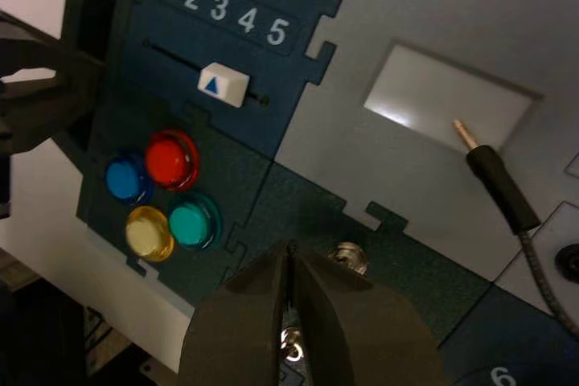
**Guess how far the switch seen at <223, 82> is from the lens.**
The z-distance from the camera to the switch seen at <223, 82> is 5.4 in.

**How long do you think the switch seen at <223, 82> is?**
The actual length of the switch seen at <223, 82> is close to 0.8 in.

